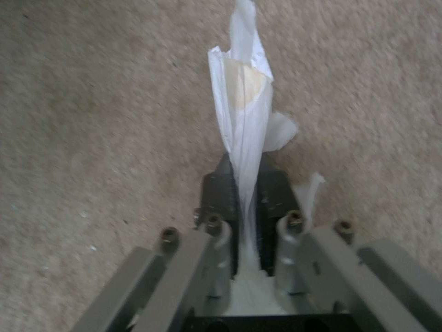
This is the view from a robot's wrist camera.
* **camera depth of point (260, 63):** 0.129 m.
* **point (279, 134) observed depth:** 0.129 m.
* **measured distance point (279, 134) to point (260, 63):** 0.033 m.
